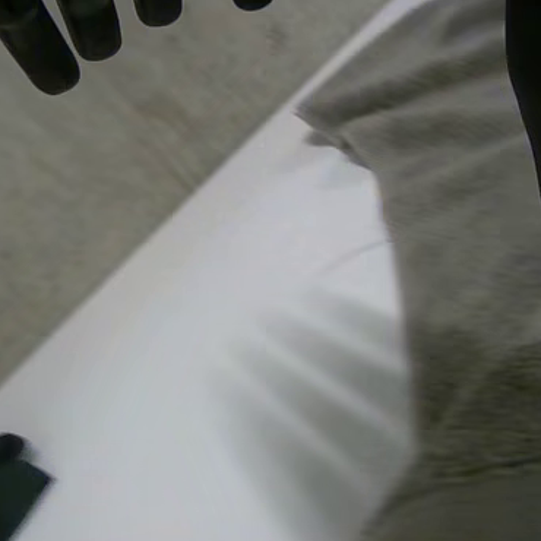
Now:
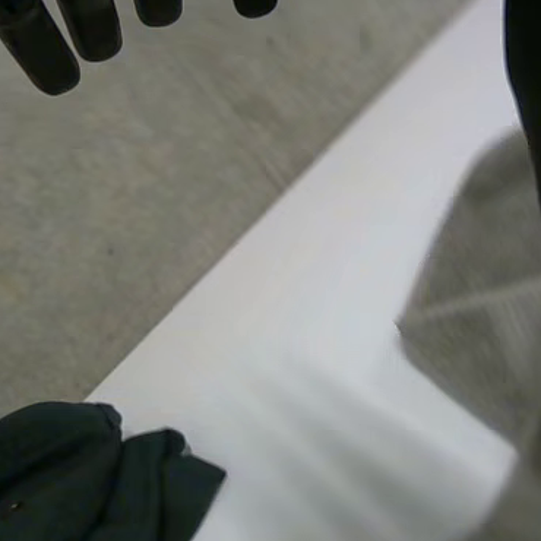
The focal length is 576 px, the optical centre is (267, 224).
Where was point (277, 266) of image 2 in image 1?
[164, 267]
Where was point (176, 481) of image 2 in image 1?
[0, 488]
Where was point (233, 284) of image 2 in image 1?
[126, 286]
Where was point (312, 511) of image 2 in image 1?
[110, 519]
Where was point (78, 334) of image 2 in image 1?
out of view
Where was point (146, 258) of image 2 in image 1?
[45, 260]
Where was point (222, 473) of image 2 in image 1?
[49, 479]
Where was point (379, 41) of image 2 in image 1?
[293, 38]
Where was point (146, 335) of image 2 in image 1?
[47, 338]
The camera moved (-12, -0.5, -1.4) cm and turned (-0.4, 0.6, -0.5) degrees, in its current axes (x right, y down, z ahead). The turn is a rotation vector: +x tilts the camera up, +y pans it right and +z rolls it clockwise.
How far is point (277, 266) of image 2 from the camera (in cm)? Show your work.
Match in image 1: (164, 267)
Lens distortion: small
With the camera's turn undone = (164, 267) rotated by (0.4, -0.6, 0.5) degrees = (157, 262)
Parallax in x = 157 - 277 = -120 px
Pixels from centre = 157 - 267 = -110 px
Depth = (focal length × move right - pixels from centre × move ahead) / parallax = (576 × (-12) - (-110) × (-1.4)) / (-120) = (-6912 - 154) / (-120) = -7066 / (-120) = 58.9 cm
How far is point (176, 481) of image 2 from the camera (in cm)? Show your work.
Match in image 1: (0, 488)
Lens distortion: small
With the camera's turn undone = (0, 488) rotated by (0.4, -0.6, 0.5) degrees = (-9, 482)
Parallax in x = -9 - 176 = -185 px
Pixels from centre = -9 - 267 = -276 px
Depth = (focal length × move right - pixels from centre × move ahead) / parallax = (576 × (-12) - (-276) × (-1.4)) / (-185) = (-6912 - 386.4) / (-185) = -7298.4 / (-185) = 39.5 cm
